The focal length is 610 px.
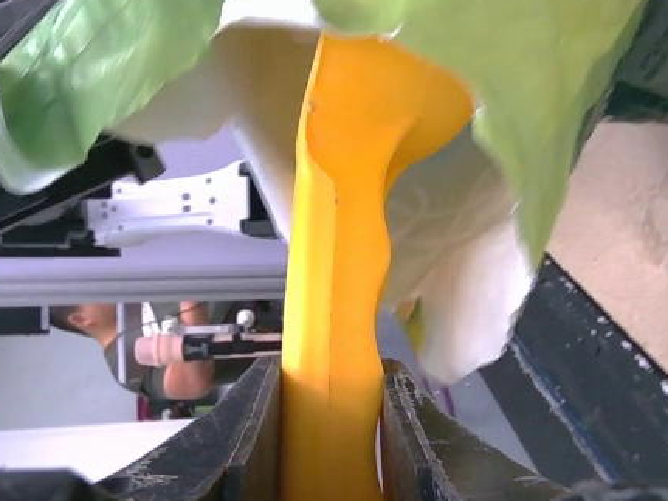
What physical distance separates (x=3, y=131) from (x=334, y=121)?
0.075 m

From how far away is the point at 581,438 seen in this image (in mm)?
311

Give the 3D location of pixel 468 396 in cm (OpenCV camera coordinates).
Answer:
(10.0, 10.8, 44.6)

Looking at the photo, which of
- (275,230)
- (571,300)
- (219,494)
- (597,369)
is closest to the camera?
(219,494)

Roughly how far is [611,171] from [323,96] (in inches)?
8.34

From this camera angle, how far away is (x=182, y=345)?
2.901 feet

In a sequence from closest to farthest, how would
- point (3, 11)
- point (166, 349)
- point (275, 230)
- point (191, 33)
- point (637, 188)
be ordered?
point (191, 33)
point (3, 11)
point (637, 188)
point (275, 230)
point (166, 349)

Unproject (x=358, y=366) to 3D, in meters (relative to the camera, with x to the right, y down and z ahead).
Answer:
(0.005, 0.024, 0.125)

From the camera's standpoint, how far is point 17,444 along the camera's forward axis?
269.1 cm

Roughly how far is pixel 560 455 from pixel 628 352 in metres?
0.082

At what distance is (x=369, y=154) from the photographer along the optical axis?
0.476ft

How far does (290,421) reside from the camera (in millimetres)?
119

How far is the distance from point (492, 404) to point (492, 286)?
283mm

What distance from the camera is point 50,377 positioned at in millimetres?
3225

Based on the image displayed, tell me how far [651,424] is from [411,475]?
0.234 m

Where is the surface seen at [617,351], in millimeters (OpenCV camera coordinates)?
(138, 49, 290)

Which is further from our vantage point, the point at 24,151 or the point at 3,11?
the point at 3,11

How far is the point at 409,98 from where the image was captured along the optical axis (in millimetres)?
148

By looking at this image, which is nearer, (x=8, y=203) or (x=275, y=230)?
(x=8, y=203)

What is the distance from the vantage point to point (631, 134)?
0.289 m

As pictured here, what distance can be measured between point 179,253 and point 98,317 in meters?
1.186

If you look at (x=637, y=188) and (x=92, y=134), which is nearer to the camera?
(x=92, y=134)

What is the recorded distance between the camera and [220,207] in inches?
19.73
